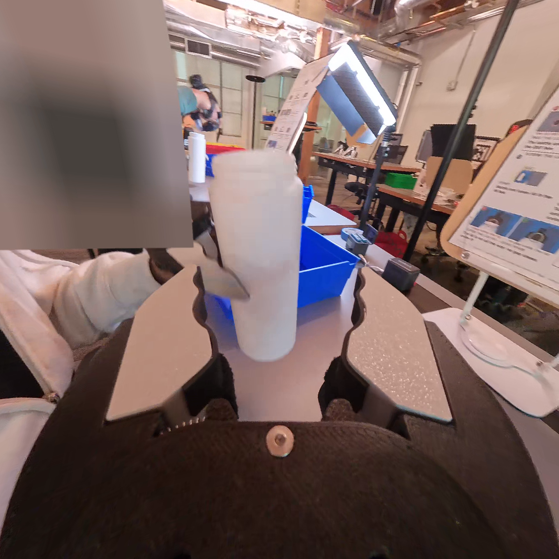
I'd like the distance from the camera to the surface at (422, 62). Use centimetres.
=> 457.0 cm.
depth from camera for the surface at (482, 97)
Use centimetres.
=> 379.3 cm.
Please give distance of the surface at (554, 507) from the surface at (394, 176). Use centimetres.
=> Around 235.7 cm, point to point.
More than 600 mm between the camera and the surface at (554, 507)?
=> no
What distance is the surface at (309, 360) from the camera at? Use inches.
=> Roughly 15.2 in from the viewpoint.
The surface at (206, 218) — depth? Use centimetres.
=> The surface at (206, 218) sits about 25.8 cm away.
